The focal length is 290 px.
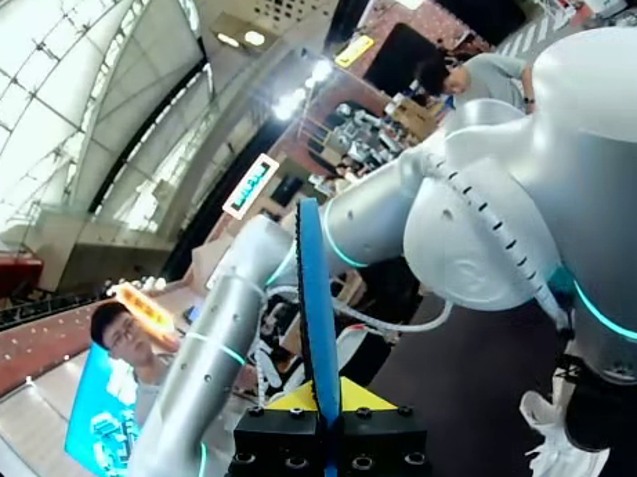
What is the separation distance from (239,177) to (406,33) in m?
5.152

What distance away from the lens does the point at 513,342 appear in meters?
0.498

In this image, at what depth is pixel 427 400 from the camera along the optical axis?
24.47 inches

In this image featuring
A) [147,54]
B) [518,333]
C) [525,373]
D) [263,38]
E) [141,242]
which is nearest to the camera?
[525,373]

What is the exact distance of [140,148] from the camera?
484.9 cm

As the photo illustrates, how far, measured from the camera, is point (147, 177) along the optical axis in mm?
5439

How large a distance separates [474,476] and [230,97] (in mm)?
6905

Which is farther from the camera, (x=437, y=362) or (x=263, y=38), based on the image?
(x=263, y=38)

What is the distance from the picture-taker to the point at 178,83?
4856 millimetres

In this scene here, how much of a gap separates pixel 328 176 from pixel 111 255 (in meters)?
5.101

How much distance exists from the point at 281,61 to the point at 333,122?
1.887 metres

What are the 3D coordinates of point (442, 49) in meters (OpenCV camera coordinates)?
(2.644, -4.311, 5.037)

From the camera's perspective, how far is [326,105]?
5864 millimetres

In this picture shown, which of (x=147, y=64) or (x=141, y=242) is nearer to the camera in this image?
(x=147, y=64)

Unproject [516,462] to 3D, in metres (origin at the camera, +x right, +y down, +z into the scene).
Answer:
(0.341, 0.375, 0.299)

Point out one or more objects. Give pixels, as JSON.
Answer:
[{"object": "shoe", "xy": [557, 451]}, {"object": "insole", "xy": [310, 292]}]

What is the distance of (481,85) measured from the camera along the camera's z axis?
1322 millimetres

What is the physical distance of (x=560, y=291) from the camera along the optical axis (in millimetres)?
446
